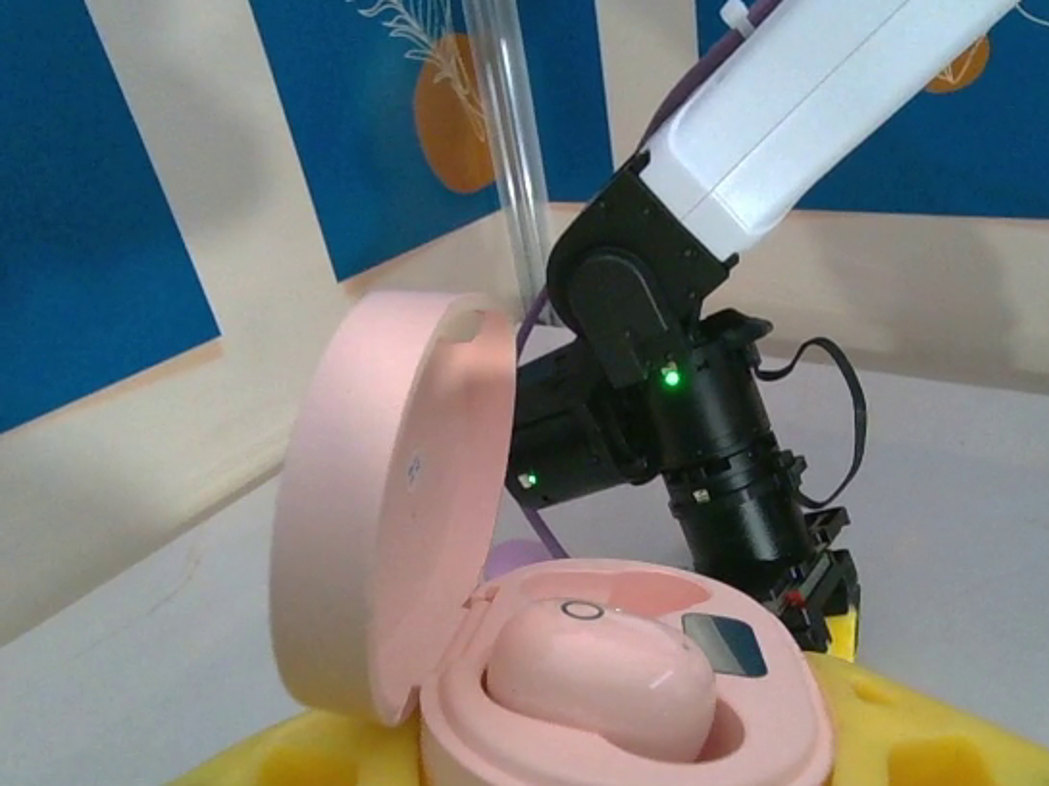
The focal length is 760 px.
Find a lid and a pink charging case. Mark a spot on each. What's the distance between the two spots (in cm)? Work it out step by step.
Lid: pixel (385, 486), depth ≈ 5.2 cm
Pink charging case: pixel (636, 785), depth ≈ 5.6 cm
Offset in the image plane ≈ 2.8 cm
Depth offset = 5.6 - 5.2 = 0.4 cm
Distance = √(offset in the image plane² + depth offset²) = √(2.8² + 0.4²) = 2.8 cm
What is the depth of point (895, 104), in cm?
26.1
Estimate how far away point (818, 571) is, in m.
0.339
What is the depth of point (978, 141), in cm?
63.5
